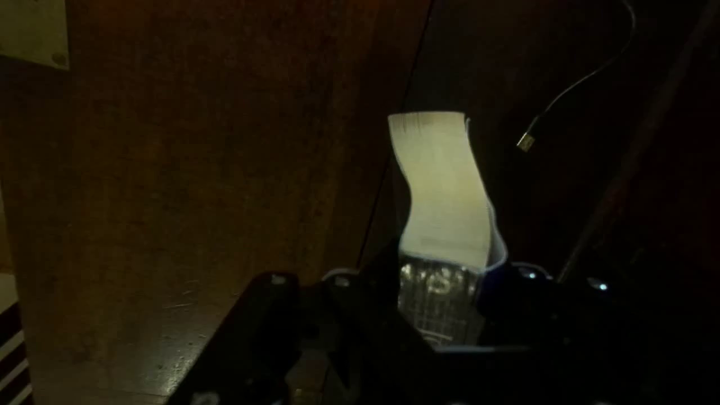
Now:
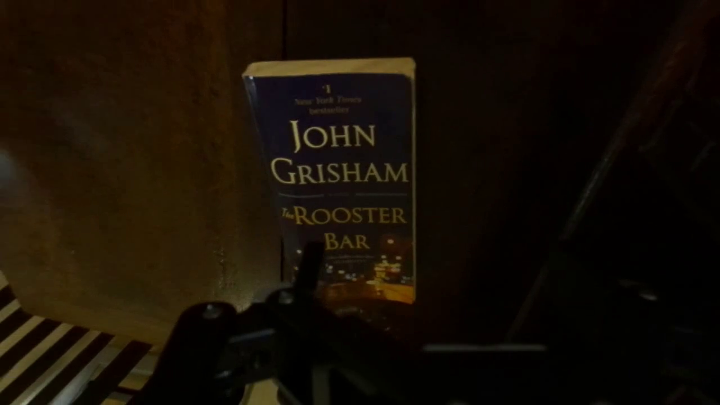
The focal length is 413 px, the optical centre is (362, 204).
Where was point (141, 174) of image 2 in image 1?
[232, 273]
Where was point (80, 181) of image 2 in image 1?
[168, 281]
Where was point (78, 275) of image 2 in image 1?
[127, 367]
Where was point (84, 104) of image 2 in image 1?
[200, 220]
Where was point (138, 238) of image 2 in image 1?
[208, 327]
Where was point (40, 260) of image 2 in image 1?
[89, 356]
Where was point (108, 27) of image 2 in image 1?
[245, 166]
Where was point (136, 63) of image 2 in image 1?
[260, 191]
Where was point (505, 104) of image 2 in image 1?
[518, 221]
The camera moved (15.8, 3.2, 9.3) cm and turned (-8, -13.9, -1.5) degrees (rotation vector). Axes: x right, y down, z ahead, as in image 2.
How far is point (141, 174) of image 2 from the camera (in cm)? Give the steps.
Same point in image 1: (232, 273)
Lens distortion: small
Corrected for the turn = (232, 273) rotated by (8, 13.9, 1.5) degrees = (336, 211)
Shift in x = 336 − 141 = 195 px
Pixels from centre = 336 − 362 = -26 px
Depth = (focal length × move right − pixels from centre × move ahead) / shift = (413 × 15.8 − (-26) × 9.3) / 195 = (6525.4 − (-241.8)) / 195 = 6767.2 / 195 = 34.7 cm
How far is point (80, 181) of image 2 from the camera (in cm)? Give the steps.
Same point in image 1: (168, 281)
Lens distortion: small
Corrected for the turn = (168, 281) rotated by (8, 13.9, 1.5) degrees = (281, 215)
Shift in x = 281 − 80 = 201 px
Pixels from centre = 281 − 362 = -81 px
Depth = (focal length × move right − pixels from centre × move ahead) / shift = (413 × 15.8 − (-81) × 9.3) / 201 = (6525.4 − (-753.3)) / 201 = 7278.7 / 201 = 36.2 cm
